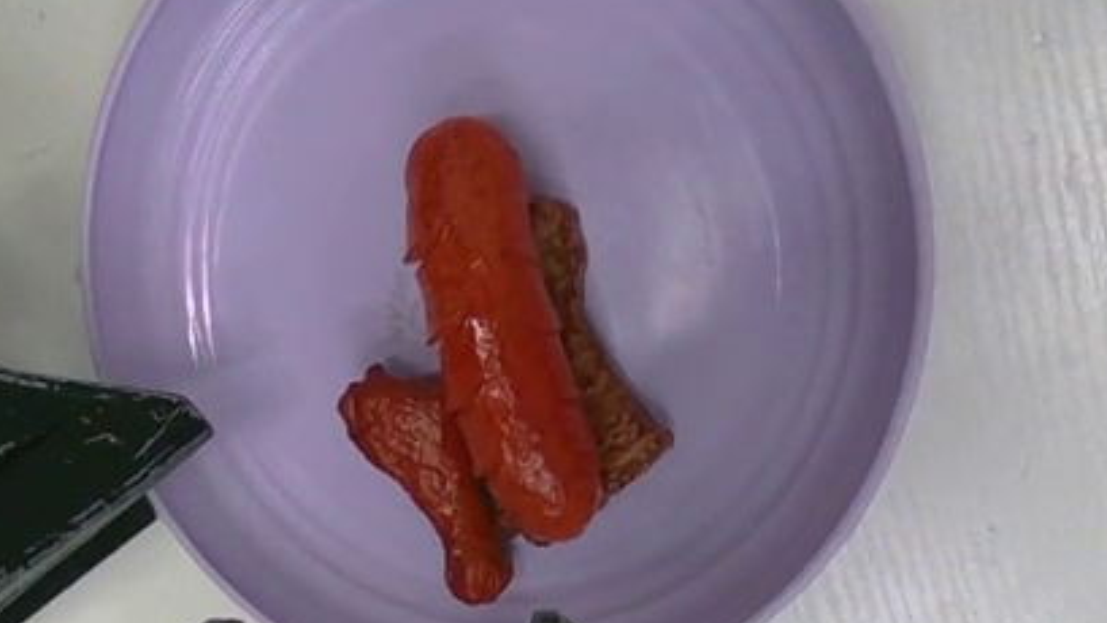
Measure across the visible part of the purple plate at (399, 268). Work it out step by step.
Actual size ≈ 21.1 cm
Opposite edges: (87, 268), (924, 268)
Size in the image = 924 - 87 = 837 px
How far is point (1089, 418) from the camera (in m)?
0.238
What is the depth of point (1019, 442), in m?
0.244
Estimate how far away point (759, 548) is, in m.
0.263
